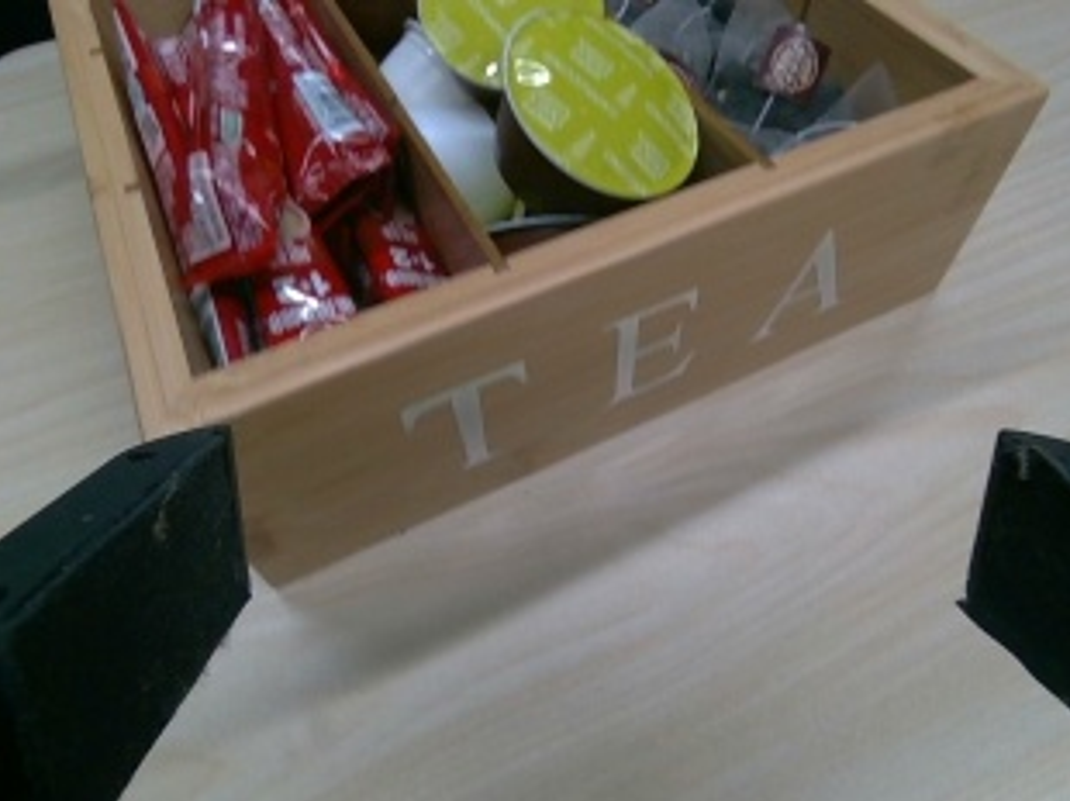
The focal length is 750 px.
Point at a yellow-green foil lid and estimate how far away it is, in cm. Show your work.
Position in the image: (595, 94)
Opposite edges: (508, 43), (691, 165)
Size in the image = sqrt((691 - 508)^2 + (165 - 43)^2) = 220 px
Physical size: about 5.3 cm
Depth = focal length * physical size / size in the image = 750 * 5.3 / 220 = 18.1 cm
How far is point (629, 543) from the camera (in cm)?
20.3
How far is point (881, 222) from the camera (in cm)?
20.1
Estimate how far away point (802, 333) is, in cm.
22.7
